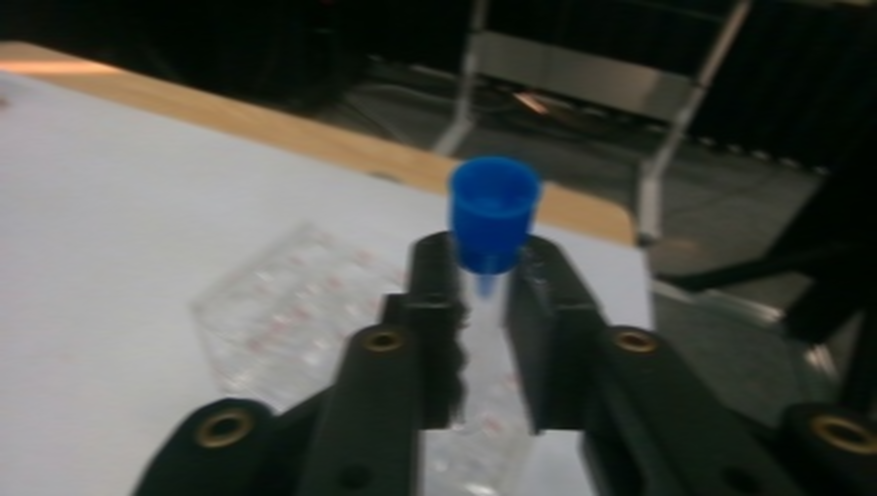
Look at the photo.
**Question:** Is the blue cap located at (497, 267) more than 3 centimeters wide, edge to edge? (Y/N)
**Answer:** N.

